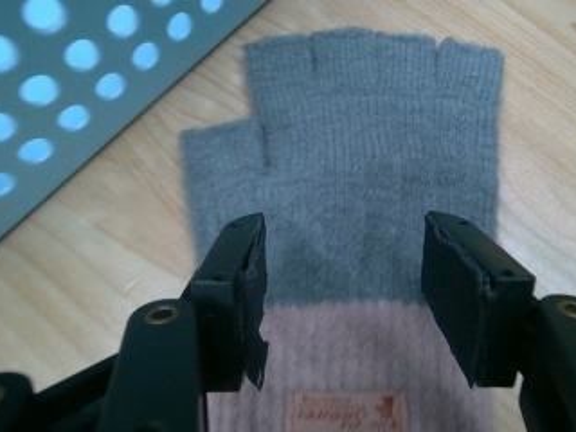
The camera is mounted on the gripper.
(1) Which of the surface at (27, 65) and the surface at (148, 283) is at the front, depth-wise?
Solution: the surface at (27, 65)
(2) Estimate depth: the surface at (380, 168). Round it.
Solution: roughly 14cm
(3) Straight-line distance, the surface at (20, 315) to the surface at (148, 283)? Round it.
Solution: roughly 4cm
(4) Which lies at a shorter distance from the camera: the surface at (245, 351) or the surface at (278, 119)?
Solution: the surface at (245, 351)
